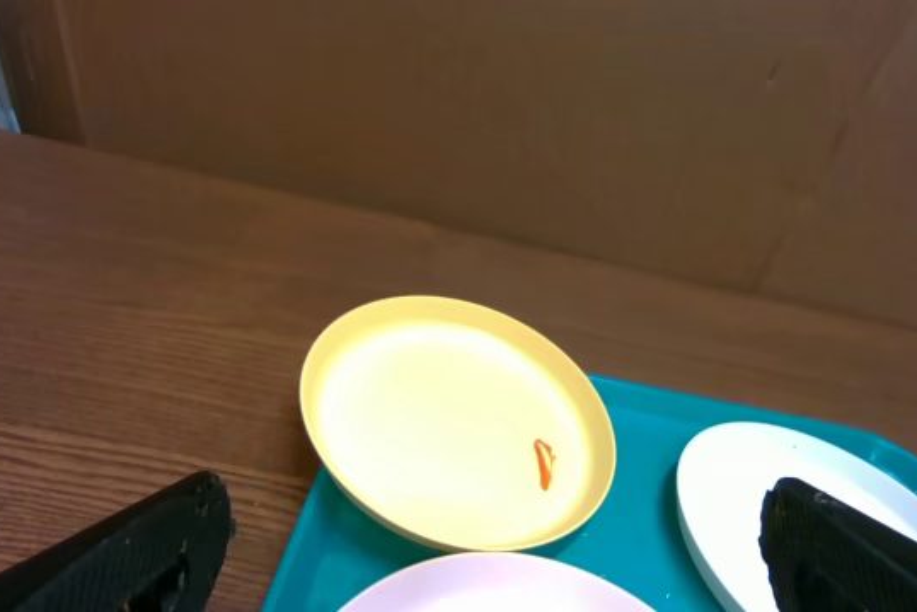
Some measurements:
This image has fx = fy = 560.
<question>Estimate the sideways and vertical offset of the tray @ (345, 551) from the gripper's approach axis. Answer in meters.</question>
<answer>left 0.070 meters, down 0.144 meters</answer>
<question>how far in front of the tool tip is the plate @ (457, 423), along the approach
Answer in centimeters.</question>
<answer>approximately 19.9 centimeters</answer>
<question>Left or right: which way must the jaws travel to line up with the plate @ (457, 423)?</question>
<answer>left</answer>
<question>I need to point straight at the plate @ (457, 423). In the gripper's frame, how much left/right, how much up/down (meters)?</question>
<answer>left 0.023 meters, down 0.139 meters</answer>
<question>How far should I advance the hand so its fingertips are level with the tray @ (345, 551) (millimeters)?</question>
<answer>approximately 110 millimeters</answer>
